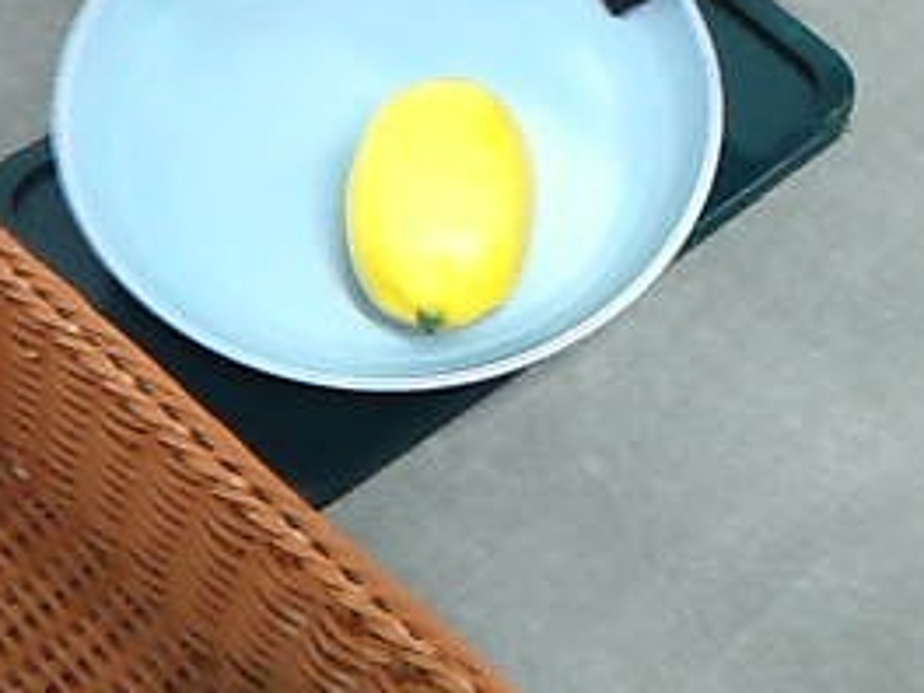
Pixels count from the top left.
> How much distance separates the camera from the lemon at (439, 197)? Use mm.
471 mm
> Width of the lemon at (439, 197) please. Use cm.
5 cm
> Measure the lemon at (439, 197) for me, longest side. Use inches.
3 in
